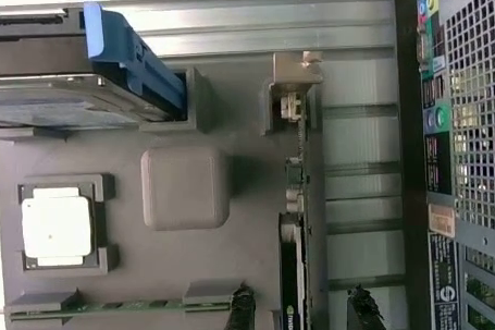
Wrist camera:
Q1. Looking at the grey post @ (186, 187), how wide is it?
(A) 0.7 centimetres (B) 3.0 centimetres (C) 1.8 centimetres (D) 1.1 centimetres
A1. B

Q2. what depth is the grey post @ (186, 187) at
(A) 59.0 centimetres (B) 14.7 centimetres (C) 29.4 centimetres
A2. B

